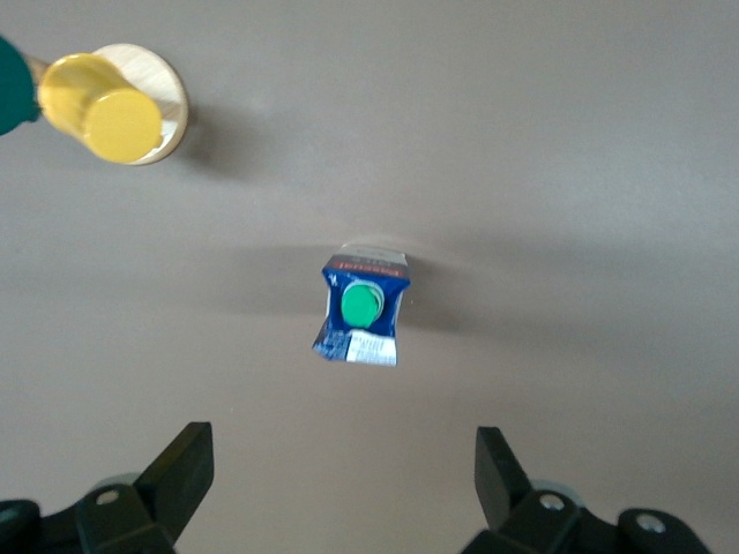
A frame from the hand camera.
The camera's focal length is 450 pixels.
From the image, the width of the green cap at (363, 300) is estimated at 3.2 cm.
